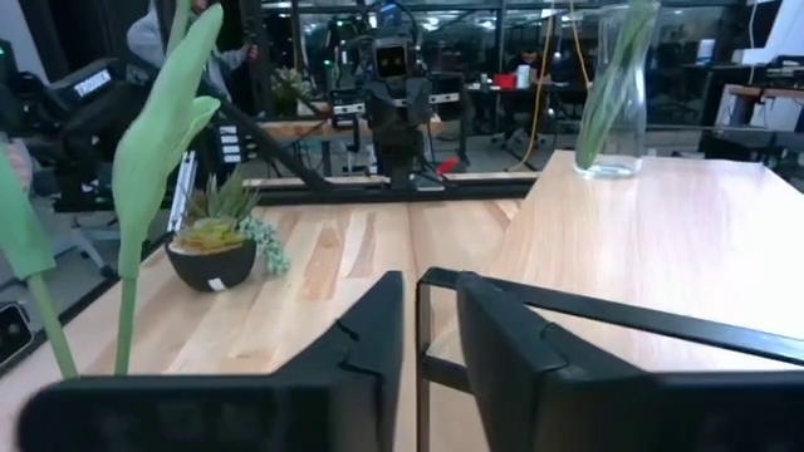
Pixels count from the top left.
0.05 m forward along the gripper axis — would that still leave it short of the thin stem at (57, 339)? No.
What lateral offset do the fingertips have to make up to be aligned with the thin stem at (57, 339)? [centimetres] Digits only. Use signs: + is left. 13.7
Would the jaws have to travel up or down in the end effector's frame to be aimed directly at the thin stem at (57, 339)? down
